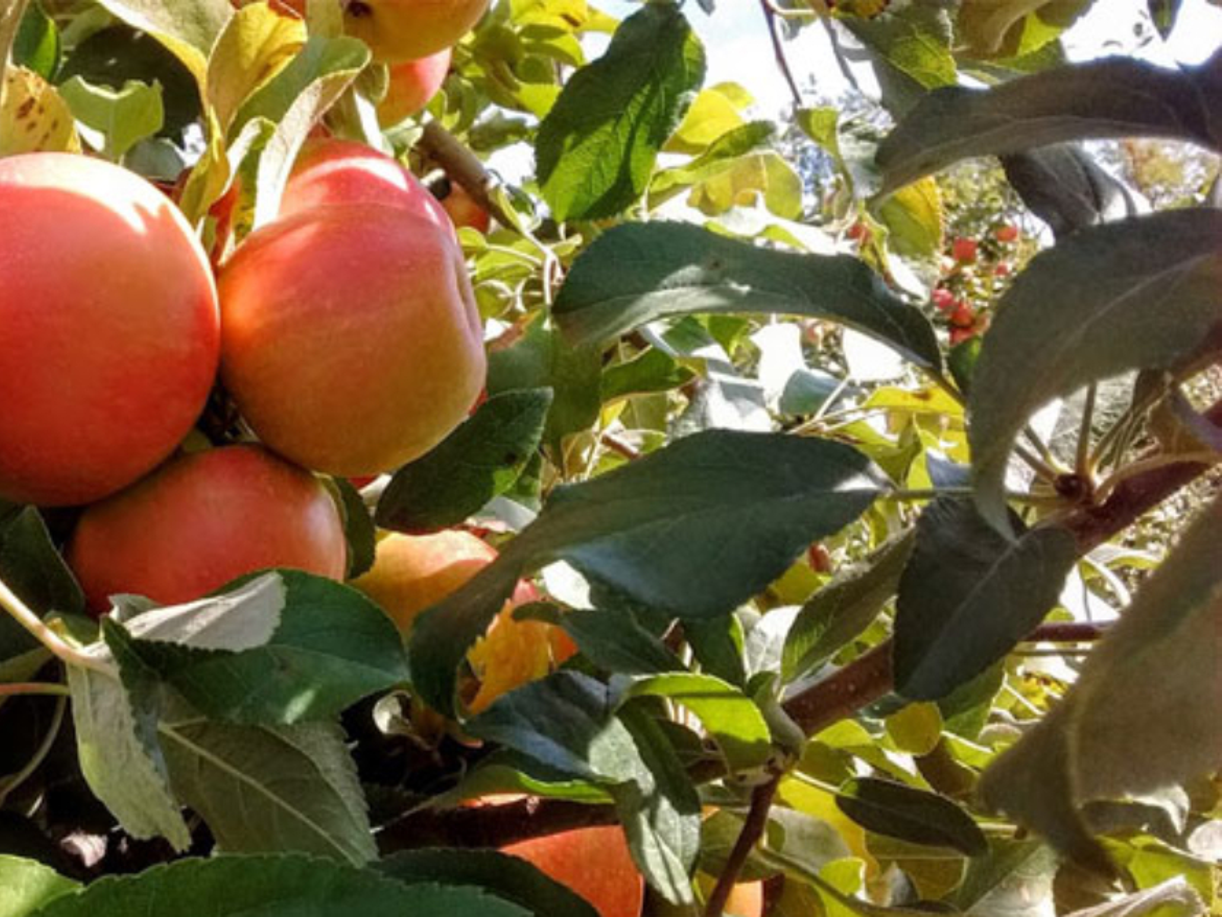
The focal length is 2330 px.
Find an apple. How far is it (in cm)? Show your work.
Position in the image: (82, 331)
Opposite edges: (64, 503), (95, 159)
Span in the image = sqrt((95 - 64)^2 + (503 - 159)^2) = 345 px
Actual span ≈ 7.3 cm
Distance = focal length * actual span / span in the image = 2330 * 7.3 / 345 = 49.3 cm
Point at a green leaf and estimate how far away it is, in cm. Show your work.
Position in the image: (664, 535)
Opposite edges: (411, 637), (866, 459)
Span in the image = sqrt((866 - 411)^2 + (637 - 459)^2) = 489 px
Actual span ≈ 9.5 cm
Distance = focal length * actual span / span in the image = 2330 * 9.5 / 489 = 45.3 cm
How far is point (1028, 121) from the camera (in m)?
0.465
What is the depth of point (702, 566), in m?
0.437
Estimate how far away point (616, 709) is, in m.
0.507
